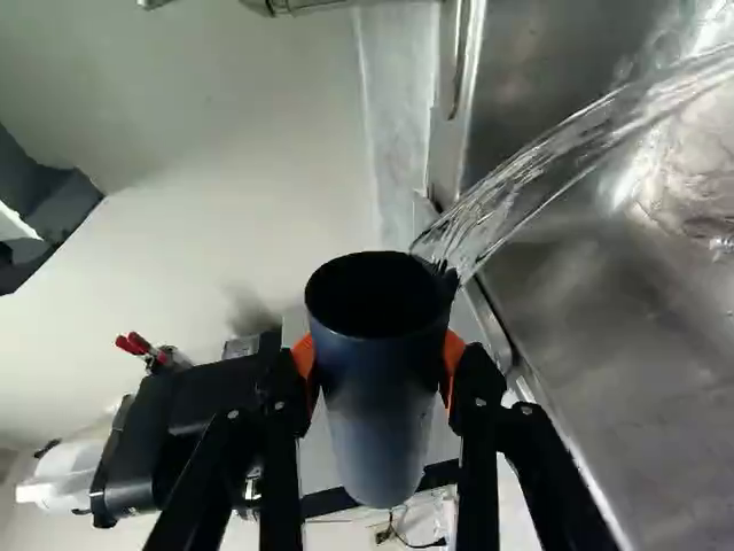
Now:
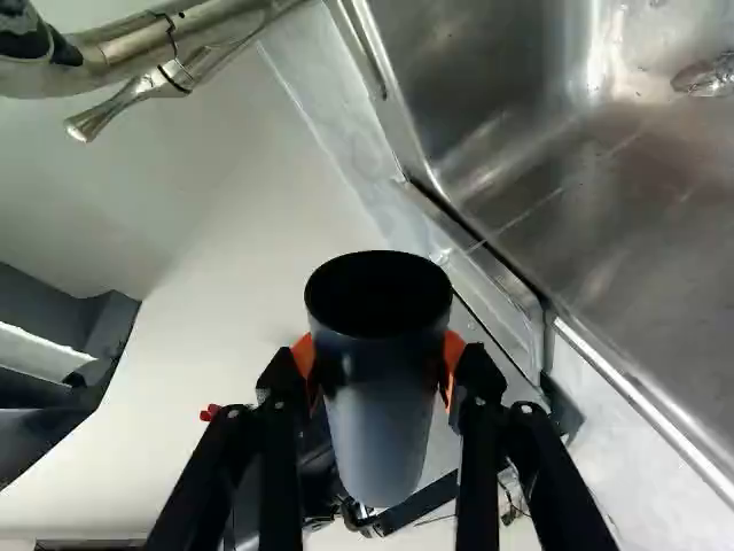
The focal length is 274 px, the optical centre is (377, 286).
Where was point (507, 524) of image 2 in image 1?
[380, 542]
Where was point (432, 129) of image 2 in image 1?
[478, 166]
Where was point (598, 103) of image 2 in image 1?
[615, 213]
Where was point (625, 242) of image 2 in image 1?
[596, 334]
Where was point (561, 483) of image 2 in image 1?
on the gripper
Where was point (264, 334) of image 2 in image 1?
[221, 283]
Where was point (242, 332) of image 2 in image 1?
[199, 271]
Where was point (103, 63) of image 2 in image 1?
out of view
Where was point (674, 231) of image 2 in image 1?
[637, 340]
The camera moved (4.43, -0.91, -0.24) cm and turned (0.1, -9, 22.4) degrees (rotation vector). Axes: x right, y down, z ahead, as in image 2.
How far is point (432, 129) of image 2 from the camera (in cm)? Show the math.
Match in image 1: (478, 166)
Lens distortion: small
Without the rotation = (478, 166) rotated by (-0.1, 9, -22.4) degrees = (471, 120)
Disparity in x = 471 − 432 = 39 px
Pixels from centre = 471 − 377 = 94 px
Depth = (focal length × move right − pixels from centre × move ahead) ÷ disparity = (274 × 4.43 − 94 × (-0.24)) ÷ 39 = (1213.82 − (-22.56)) ÷ 39 = 1236.38 ÷ 39 = 31.7 cm
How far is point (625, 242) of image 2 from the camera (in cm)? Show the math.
Match in image 1: (596, 334)
Lens distortion: small
Without the rotation = (596, 334) rotated by (-0.1, 9, -22.4) degrees = (679, 232)
Disparity in x = 679 − 625 = 54 px
Pixels from centre = 679 − 377 = 302 px
Depth = (focal length × move right − pixels from centre × move ahead) ÷ disparity = (274 × 4.43 − 302 × (-0.24)) ÷ 54 = (1213.82 − (-72.48)) ÷ 54 = 1286.3 ÷ 54 = 23.8 cm
